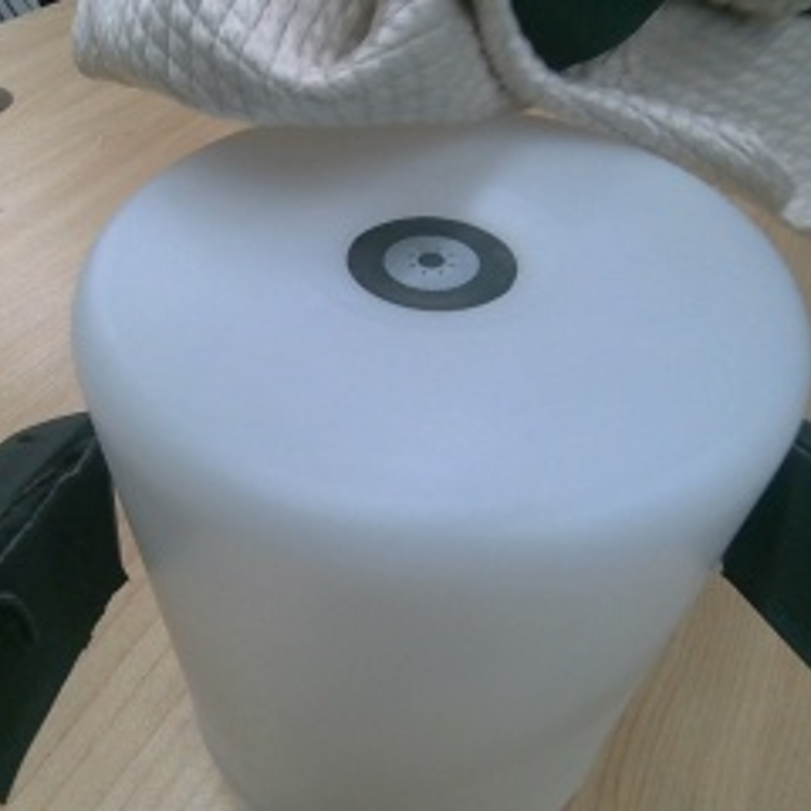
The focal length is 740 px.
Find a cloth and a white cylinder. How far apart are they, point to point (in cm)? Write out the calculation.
Cloth: at (380, 65), depth ~ 9.5 cm
White cylinder: at (444, 447), depth ~ 5.6 cm
Offset across the image ~ 4.8 cm
Depth offset = 9.5 - 5.6 = 3.9 cm
Distance = sqrt(offset across the image**2 + depth offset**2) = sqrt(4.8**2 + 3.9**2) = 6.2 cm
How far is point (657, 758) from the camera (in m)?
0.161
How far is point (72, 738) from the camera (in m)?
0.164
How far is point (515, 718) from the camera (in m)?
0.073
